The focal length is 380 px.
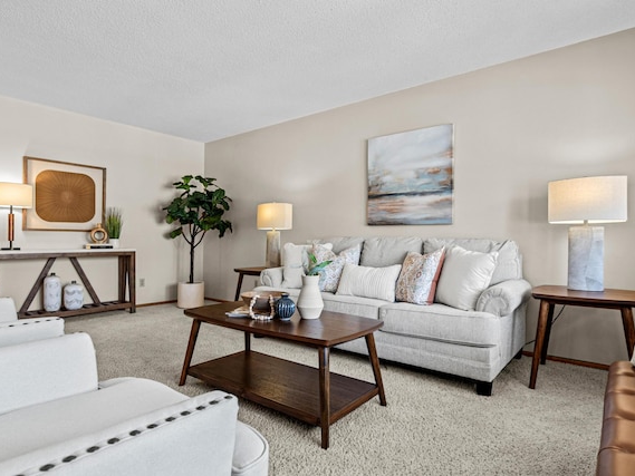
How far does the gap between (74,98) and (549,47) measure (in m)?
4.54

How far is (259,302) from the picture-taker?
2.44 metres

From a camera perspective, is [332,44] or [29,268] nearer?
[332,44]

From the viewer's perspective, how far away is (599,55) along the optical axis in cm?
274

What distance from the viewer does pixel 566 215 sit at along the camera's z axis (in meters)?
2.47

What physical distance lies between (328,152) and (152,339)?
104 inches

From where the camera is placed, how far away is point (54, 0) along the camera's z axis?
2439 mm

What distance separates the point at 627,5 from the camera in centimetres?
234

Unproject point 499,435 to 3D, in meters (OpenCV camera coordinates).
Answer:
(0.87, 0.94, 1.80)

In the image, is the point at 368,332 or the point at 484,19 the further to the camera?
the point at 484,19

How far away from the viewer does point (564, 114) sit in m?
2.88

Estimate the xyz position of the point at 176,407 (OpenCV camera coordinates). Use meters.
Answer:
(-0.22, 0.26, 0.60)

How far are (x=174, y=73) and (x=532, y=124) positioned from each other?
3085mm

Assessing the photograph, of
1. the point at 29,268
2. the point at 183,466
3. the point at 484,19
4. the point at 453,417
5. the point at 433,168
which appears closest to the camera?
the point at 183,466

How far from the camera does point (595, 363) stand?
2738mm

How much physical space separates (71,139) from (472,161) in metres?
4.47

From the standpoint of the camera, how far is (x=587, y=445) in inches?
66.7

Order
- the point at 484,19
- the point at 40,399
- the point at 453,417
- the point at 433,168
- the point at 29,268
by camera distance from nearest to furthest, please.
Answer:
the point at 40,399, the point at 453,417, the point at 484,19, the point at 433,168, the point at 29,268

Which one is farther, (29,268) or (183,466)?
(29,268)

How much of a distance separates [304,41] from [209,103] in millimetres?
1754

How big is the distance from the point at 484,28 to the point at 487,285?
5.90ft

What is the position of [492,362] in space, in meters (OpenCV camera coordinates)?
(1.05, 0.75, 2.26)

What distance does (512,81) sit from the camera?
122 inches
